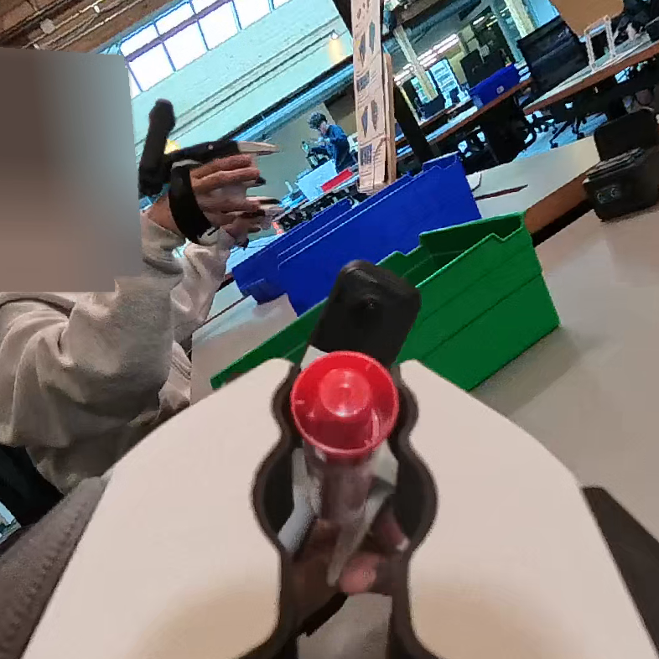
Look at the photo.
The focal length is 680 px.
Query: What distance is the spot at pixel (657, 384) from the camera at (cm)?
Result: Approx. 40.8cm.
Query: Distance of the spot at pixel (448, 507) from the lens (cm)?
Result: Approx. 8.9cm.
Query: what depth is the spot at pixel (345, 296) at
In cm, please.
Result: Approx. 34.5cm.
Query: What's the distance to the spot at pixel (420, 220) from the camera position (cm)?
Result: Approx. 92.2cm.
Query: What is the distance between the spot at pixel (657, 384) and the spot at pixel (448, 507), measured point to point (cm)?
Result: Approx. 37.0cm.
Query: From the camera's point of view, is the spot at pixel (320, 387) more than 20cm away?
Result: No.
